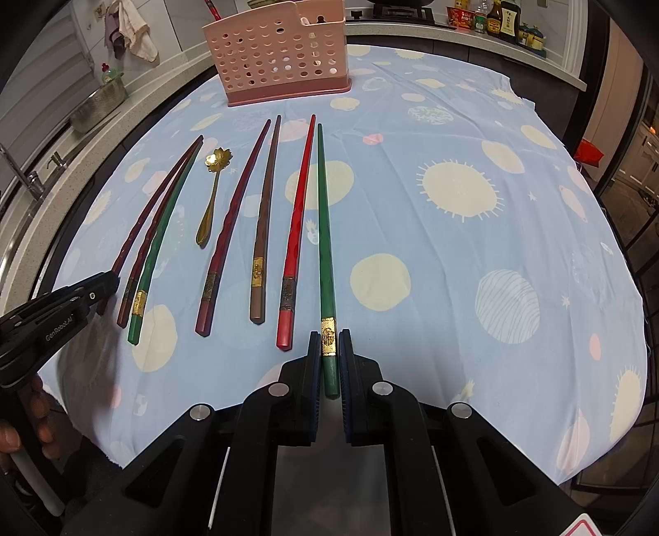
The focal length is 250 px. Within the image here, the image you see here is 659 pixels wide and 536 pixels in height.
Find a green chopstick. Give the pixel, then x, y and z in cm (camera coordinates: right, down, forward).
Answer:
[325,256], at (-0.3, -1.2, 15.1)

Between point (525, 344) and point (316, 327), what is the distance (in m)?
0.12

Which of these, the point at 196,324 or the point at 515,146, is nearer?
the point at 196,324

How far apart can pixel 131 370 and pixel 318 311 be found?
5.46 inches

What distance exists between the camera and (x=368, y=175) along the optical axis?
0.596 ft

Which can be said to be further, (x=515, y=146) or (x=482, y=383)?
(x=515, y=146)

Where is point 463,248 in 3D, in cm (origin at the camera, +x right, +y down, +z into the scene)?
(8.3, -1.8, 14.3)

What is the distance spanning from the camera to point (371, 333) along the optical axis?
4.97 inches

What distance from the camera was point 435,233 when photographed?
15.1 centimetres

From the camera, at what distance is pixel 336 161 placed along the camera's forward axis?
195 mm

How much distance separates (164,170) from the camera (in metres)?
0.24

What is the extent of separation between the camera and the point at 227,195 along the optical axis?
0.19 m

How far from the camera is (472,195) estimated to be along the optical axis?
163 mm

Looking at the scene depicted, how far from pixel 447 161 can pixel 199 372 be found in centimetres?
23.8

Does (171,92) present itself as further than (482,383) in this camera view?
Yes

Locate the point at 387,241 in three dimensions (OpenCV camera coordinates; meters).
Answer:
(0.034, -0.022, 0.152)

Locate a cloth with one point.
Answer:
(132, 30)

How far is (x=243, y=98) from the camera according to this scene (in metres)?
0.29

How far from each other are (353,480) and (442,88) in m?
0.44
